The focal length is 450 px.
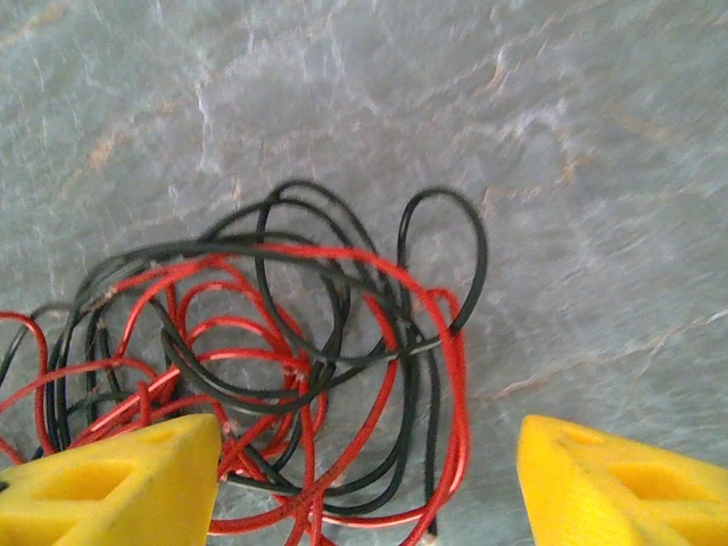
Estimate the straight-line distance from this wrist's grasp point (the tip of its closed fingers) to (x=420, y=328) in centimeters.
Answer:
7.7

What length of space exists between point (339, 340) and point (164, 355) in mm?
84

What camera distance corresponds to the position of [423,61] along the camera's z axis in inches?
7.25

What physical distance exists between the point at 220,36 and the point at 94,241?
11.7 centimetres

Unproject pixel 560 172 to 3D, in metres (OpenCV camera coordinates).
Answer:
(0.071, -0.036, 0.163)

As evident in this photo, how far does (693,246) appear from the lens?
148 millimetres

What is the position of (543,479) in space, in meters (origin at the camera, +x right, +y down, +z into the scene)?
(0.032, 0.039, 0.081)

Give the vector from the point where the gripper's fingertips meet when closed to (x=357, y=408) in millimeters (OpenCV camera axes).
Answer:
(-5, 18, 76)

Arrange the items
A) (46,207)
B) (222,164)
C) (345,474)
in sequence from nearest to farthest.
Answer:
(345,474) → (222,164) → (46,207)

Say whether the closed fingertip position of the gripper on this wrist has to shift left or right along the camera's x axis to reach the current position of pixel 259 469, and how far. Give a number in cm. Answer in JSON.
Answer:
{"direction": "left", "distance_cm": 4.0}

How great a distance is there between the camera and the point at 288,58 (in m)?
0.20

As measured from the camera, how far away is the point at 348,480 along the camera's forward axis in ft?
0.55

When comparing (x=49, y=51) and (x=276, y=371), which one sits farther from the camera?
(x=49, y=51)

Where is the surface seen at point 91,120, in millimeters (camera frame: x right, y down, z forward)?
(-144, -78, 229)

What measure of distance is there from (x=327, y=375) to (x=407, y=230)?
0.06 meters

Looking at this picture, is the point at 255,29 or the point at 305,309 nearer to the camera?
the point at 305,309

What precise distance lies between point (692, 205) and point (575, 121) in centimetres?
4.9

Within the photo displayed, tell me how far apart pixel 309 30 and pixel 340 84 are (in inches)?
1.31

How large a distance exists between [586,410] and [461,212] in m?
0.08

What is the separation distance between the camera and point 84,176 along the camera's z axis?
0.735ft

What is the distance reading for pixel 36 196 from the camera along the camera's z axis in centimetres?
23.1

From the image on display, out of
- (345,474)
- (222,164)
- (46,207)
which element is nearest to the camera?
(345,474)

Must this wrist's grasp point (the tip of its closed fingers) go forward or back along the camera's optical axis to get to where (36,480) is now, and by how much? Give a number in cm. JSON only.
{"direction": "back", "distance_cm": 2.9}

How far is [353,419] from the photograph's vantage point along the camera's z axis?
0.556ft

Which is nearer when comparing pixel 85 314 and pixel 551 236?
pixel 551 236

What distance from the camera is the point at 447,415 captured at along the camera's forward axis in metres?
0.16

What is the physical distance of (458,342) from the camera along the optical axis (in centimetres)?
14.8
